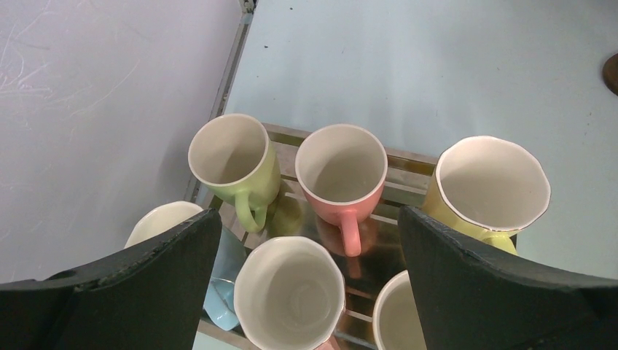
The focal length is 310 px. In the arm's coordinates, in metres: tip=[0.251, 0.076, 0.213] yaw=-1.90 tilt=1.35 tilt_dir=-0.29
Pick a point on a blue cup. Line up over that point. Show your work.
Blue cup: at (230, 258)
Going straight down, the gripper lands at: (328, 257)
Error right in the image ≈ -0.089 m
Error up in the image ≈ 0.009 m
Image right, in the arm's axes = (cos(yaw), sin(yaw)) = (cos(-1.90), sin(-1.90)) = (-0.323, -0.946)
Image up, in the arm's axes = (-sin(yaw), cos(yaw)) = (0.946, -0.323)
Move = error right · image right + error up · image up = -0.089 · (-0.323, -0.946) + 0.009 · (0.946, -0.323) = (0.037, 0.081) m
Goal = tip + move = (0.251, 0.076) + (0.037, 0.081) = (0.288, 0.157) m
Distance to move = √(0.037² + 0.081²) = 0.089 m
Lined up already (within 0.02 m)? 0.089 ≥ 0.02, so no
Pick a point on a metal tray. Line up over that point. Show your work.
Metal tray: at (367, 270)
Going straight down, the gripper lands at: (328, 257)
Error right in the image ≈ 0.030 m
Error up in the image ≈ 0.011 m (measured parallel to the ground, though from here the point appears below the landing spot)
Image right, in the arm's axes = (cos(yaw), sin(yaw)) = (cos(-1.90), sin(-1.90)) = (-0.323, -0.946)
Image up, in the arm's axes = (-sin(yaw), cos(yaw)) = (0.946, -0.323)
Move = error right · image right + error up · image up = 0.030 · (-0.323, -0.946) + 0.011 · (0.946, -0.323) = (0.001, -0.032) m
Goal = tip + move = (0.251, 0.076) + (0.001, -0.032) = (0.252, 0.044) m
Distance to move = √(0.001² + (-0.032)²) = 0.032 m
Lined up already (within 0.02 m)? 0.032 ≥ 0.02, so no
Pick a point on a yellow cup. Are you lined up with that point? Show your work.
Yellow cup: at (490, 189)
Going straight down, the gripper lands at: (328, 257)
Error right in the image ≈ 0.148 m
Error up in the image ≈ 0.068 m
Image right, in the arm's axes = (cos(yaw), sin(yaw)) = (cos(-1.90), sin(-1.90)) = (-0.323, -0.946)
Image up, in the arm's axes = (-sin(yaw), cos(yaw)) = (0.946, -0.323)
Move = error right · image right + error up · image up = 0.148 · (-0.323, -0.946) + 0.068 · (0.946, -0.323) = (0.017, -0.162) m
Goal = tip + move = (0.251, 0.076) + (0.017, -0.162) = (0.268, -0.086) m
Distance to move = √(0.017² + (-0.162)²) = 0.163 m
Lined up (within 0.02 m)? 0.163 ≥ 0.02, so no
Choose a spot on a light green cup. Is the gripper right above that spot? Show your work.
Light green cup: at (232, 154)
Going straight down, the gripper lands at: (328, 257)
Error right in the image ≈ -0.114 m
Error up in the image ≈ 0.135 m
Image right, in the arm's axes = (cos(yaw), sin(yaw)) = (cos(-1.90), sin(-1.90)) = (-0.323, -0.946)
Image up, in the arm's axes = (-sin(yaw), cos(yaw)) = (0.946, -0.323)
Move = error right · image right + error up · image up = -0.114 · (-0.323, -0.946) + 0.135 · (0.946, -0.323) = (0.165, 0.064) m
Goal = tip + move = (0.251, 0.076) + (0.165, 0.064) = (0.416, 0.140) m
Distance to move = √(0.165² + 0.064²) = 0.177 m
Lined up (within 0.02 m)? 0.177 ≥ 0.02, so no
